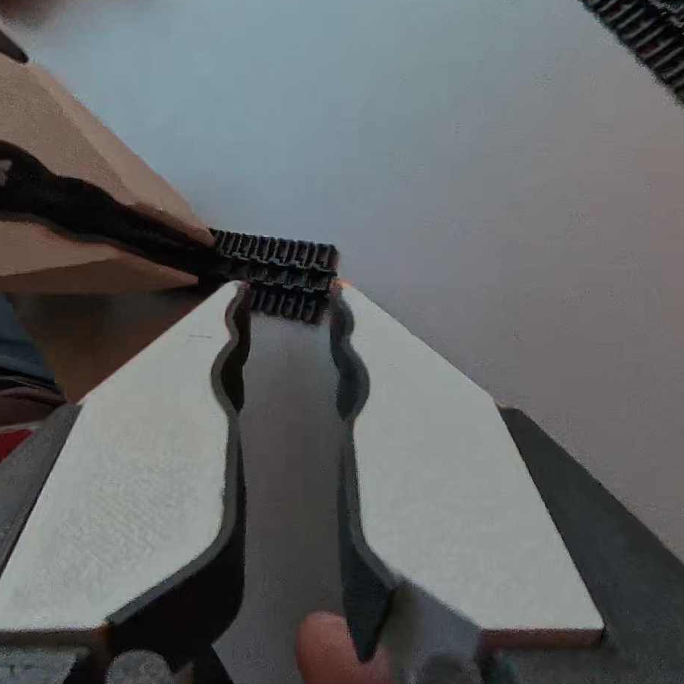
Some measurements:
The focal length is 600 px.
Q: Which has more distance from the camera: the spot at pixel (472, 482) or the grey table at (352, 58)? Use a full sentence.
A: Of the two, the grey table at (352, 58) and the spot at pixel (472, 482), the farther is the grey table at (352, 58).
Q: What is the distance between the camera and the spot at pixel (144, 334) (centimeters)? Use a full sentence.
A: The range from the camera to the spot at pixel (144, 334) is 18.3 centimeters.
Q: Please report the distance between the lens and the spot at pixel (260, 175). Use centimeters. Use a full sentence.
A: The spot at pixel (260, 175) appears at a camera distance of 17.6 centimeters.
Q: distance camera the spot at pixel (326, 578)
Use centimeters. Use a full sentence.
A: Seen from the camera, the spot at pixel (326, 578) lies at a depth of 14.4 centimeters.
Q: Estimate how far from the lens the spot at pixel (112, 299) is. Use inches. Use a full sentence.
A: The spot at pixel (112, 299) appears at a camera distance of 7.6 inches.
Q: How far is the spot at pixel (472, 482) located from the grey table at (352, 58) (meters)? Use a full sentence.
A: The Euclidean distance from the spot at pixel (472, 482) to the grey table at (352, 58) measures 0.132 meters.
